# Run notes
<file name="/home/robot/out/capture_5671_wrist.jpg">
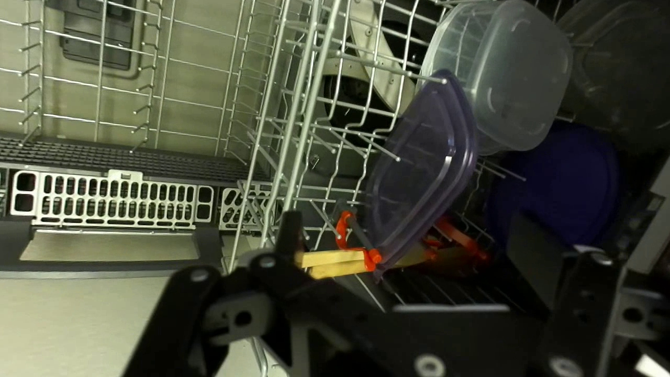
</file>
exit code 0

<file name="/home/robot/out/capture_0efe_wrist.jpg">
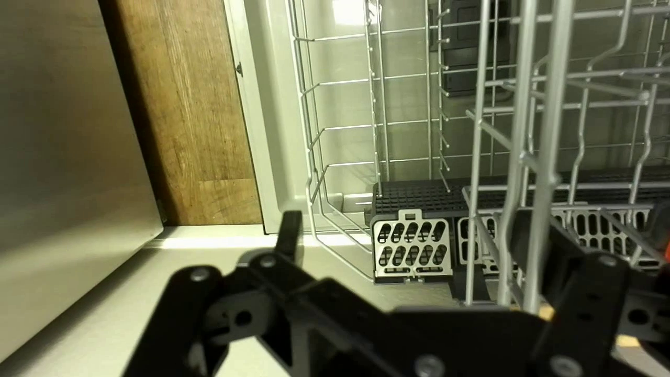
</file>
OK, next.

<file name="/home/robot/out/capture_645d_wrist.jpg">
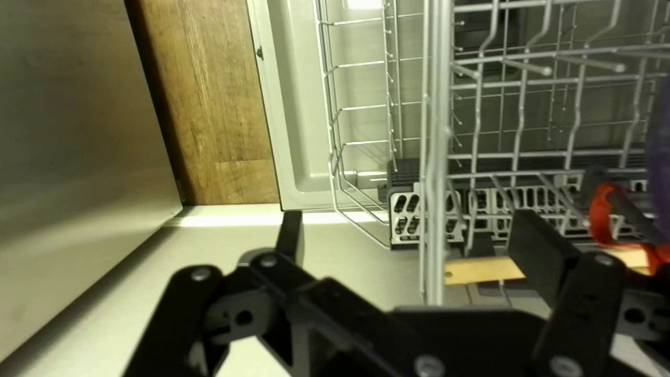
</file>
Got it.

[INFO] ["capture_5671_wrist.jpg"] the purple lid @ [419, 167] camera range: 36.6 cm
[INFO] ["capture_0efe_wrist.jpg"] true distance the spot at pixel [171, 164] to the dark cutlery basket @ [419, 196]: 62.0 cm
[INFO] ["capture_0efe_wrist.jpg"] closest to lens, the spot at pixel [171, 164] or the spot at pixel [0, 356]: the spot at pixel [0, 356]
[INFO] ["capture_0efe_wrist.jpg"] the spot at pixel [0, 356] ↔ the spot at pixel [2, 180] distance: 24.2 cm
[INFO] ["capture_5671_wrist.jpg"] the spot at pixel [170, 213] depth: 61.5 cm
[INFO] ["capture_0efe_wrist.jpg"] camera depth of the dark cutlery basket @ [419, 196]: 51.4 cm
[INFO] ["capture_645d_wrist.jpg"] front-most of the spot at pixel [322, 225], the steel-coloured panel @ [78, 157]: the steel-coloured panel @ [78, 157]
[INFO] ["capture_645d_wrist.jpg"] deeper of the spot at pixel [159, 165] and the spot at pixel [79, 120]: the spot at pixel [159, 165]
